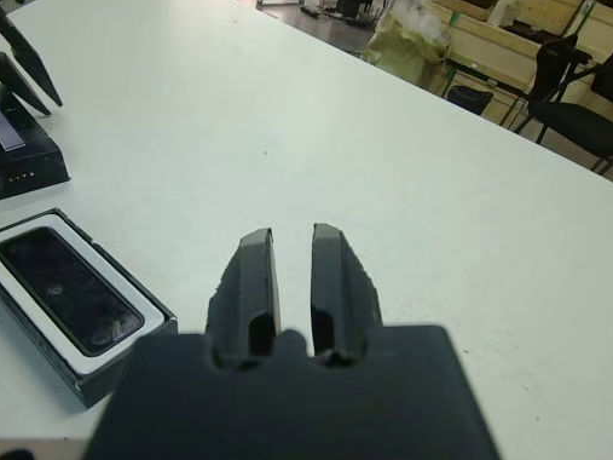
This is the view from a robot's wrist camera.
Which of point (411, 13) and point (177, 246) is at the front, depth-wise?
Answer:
point (177, 246)
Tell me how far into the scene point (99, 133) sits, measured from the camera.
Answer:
Depth: 0.311 meters.
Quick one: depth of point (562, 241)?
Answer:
Roughly 0.345 meters.
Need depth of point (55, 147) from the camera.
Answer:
I'd estimate 0.239 meters.
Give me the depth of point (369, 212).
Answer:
Somewhere near 0.311 meters.
